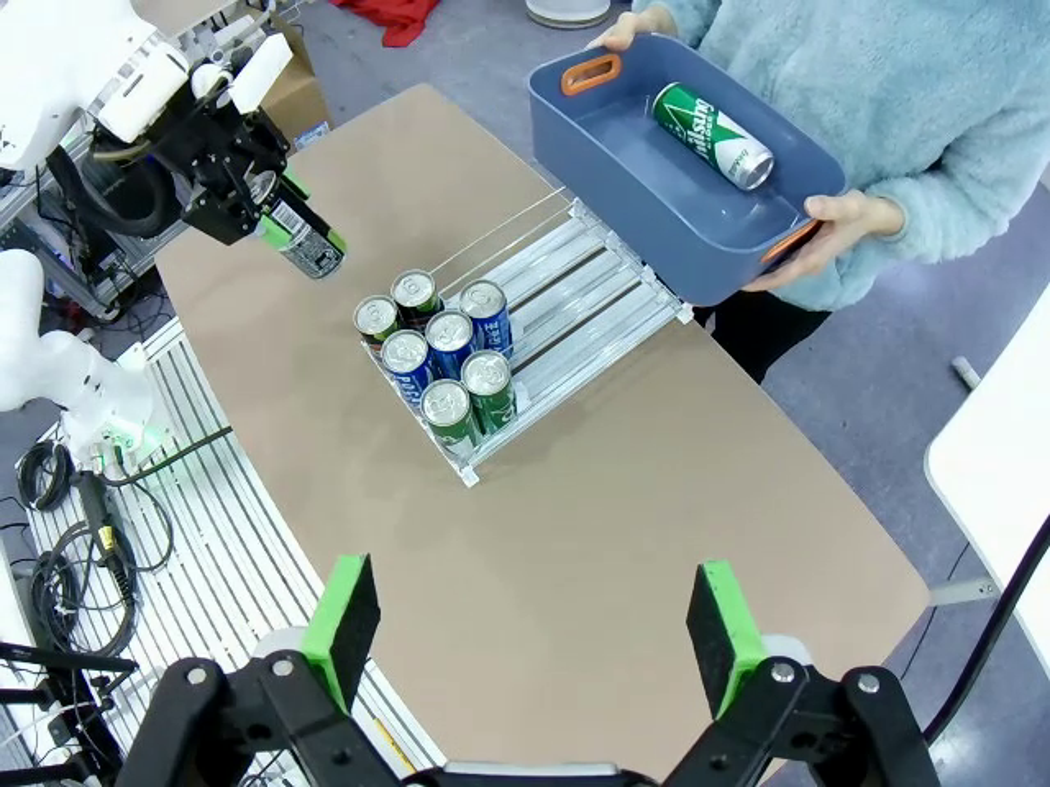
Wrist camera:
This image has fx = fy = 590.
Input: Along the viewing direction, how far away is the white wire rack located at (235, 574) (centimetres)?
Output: 81
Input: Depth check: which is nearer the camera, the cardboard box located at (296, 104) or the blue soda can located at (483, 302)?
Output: blue soda can
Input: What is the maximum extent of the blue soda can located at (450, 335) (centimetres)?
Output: 6
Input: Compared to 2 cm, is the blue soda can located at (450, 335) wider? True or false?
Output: True.
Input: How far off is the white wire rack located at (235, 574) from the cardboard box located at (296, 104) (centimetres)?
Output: 170
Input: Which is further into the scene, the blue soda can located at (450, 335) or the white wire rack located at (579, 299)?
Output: white wire rack
